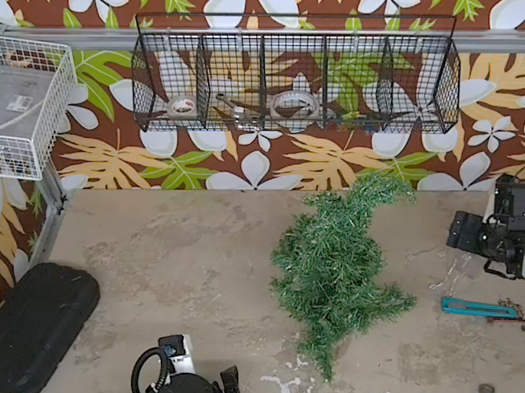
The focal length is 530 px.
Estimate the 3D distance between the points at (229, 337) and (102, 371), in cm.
23.8
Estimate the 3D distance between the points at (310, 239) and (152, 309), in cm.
48.3
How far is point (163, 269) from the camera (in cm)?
110.8
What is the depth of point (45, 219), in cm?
124.1
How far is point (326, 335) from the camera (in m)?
0.776
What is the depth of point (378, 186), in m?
0.689
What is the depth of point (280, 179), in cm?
125.0
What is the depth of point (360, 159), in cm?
120.1
